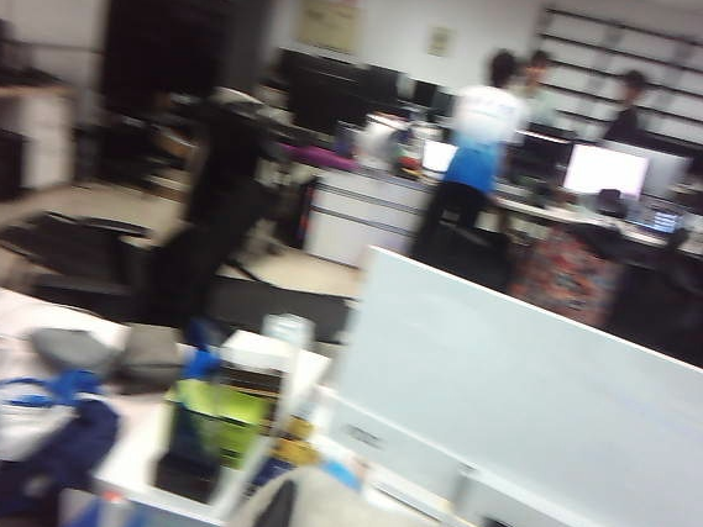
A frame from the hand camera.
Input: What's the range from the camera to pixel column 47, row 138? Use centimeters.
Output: roughly 462.8 cm
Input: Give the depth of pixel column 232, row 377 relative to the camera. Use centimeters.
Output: roughly 87.5 cm
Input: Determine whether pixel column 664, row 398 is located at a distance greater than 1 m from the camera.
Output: nope
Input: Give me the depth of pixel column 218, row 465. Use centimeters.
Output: roughly 80.2 cm
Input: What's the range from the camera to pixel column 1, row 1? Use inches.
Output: roughly 163.9 in
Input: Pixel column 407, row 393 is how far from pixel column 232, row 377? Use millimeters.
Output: roughly 280 mm
